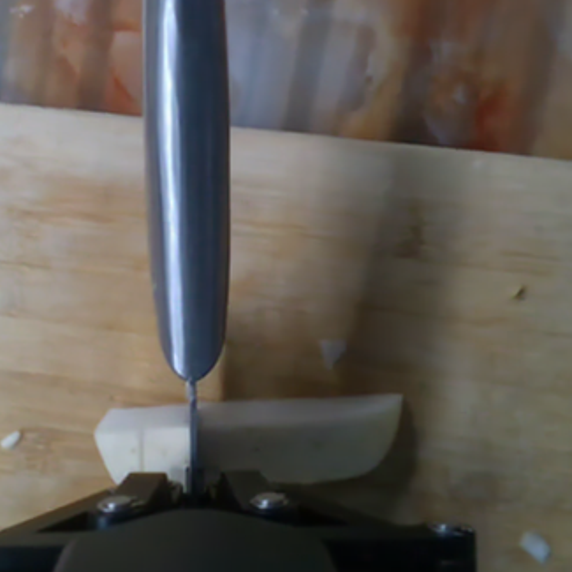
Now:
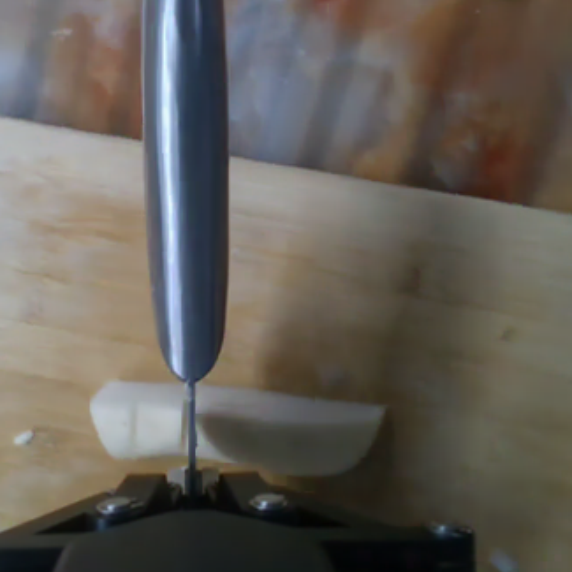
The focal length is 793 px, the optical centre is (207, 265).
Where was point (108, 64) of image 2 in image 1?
[73, 39]
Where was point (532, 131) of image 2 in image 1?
[525, 78]
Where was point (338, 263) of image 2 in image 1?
[332, 229]
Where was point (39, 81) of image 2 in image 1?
[3, 61]
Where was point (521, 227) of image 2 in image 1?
[522, 177]
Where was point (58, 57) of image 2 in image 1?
[23, 34]
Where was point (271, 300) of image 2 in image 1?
[264, 273]
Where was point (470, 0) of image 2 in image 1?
out of view
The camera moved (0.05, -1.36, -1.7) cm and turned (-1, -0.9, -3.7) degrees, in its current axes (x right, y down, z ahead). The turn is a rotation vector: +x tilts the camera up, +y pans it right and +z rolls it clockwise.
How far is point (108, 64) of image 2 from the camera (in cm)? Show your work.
Match in image 1: (73, 39)
Lens distortion: small
Corrected for the turn = (73, 39) rotated by (1, 0.9, 3.7) degrees = (100, 17)
Disparity in y = 17 - 64 = -47 px
Pixels from centre = 17 - 265 = -248 px
Depth = (focal length * move down - pixels from centre * move ahead) / disparity = (793 * (-1.36) - (-248) * (-1.7)) / (-47) = (-1078.48 - 421.6) / (-47) = -1500.08 / (-47) = 31.9 cm
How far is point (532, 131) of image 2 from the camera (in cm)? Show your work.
Match in image 1: (525, 78)
Lens distortion: small
Corrected for the turn = (525, 78) rotated by (1, 0.9, 3.7) degrees = (553, 84)
Disparity in y = 84 - 131 = -47 px
Pixels from centre = 84 - 265 = -181 px
Depth = (focal length * move down - pixels from centre * move ahead) / disparity = (793 * (-1.36) - (-181) * (-1.7)) / (-47) = (-1078.48 - 307.7) / (-47) = -1386.18 / (-47) = 29.5 cm
